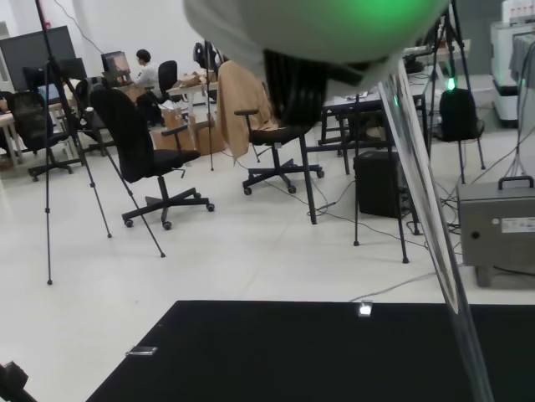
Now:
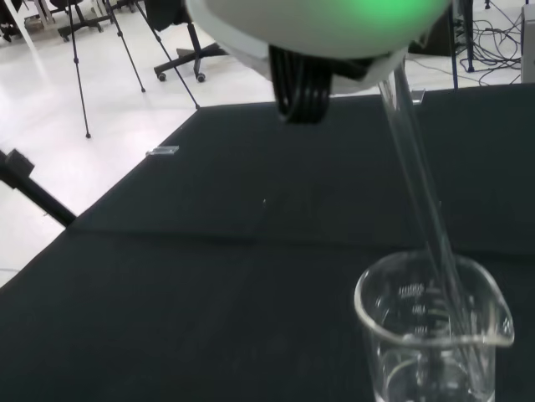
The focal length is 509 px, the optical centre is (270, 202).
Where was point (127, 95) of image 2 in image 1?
[93, 240]
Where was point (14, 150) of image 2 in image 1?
[12, 364]
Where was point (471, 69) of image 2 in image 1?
[416, 232]
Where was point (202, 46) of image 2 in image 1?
[171, 196]
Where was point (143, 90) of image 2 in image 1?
[109, 236]
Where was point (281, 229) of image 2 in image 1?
out of view
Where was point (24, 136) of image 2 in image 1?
out of view
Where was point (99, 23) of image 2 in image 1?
[70, 165]
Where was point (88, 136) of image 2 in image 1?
[49, 283]
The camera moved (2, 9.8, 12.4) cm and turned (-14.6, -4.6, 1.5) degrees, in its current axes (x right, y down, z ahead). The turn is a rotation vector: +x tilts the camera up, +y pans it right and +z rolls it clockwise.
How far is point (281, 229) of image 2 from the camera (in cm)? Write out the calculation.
Same point in image 1: out of view, so can't triangulate
Depth by eye ≈ 49.7 cm
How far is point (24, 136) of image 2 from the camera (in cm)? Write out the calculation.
Same point in image 1: out of view, so can't triangulate
Depth by eye ≈ 315.3 cm
